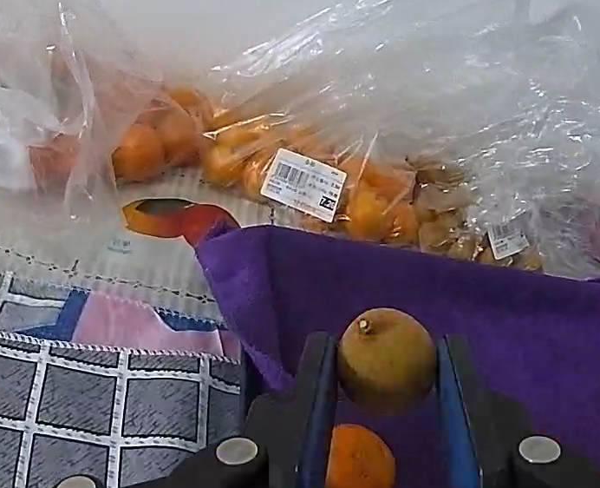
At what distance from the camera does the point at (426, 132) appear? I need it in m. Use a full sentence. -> The z-distance from the camera to the point at (426, 132) is 0.386 m.
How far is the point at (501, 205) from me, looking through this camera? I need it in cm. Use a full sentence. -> The point at (501, 205) lies at roughly 36.1 cm from the camera.
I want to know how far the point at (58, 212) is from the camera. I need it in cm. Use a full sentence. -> The range from the camera to the point at (58, 212) is 32.0 cm.
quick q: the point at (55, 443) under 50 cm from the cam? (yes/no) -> Yes
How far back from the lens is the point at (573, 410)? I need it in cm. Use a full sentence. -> The depth of the point at (573, 410) is 29.2 cm.
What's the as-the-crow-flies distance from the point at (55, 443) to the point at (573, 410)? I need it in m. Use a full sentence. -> The distance separating the point at (55, 443) and the point at (573, 410) is roughly 0.293 m.
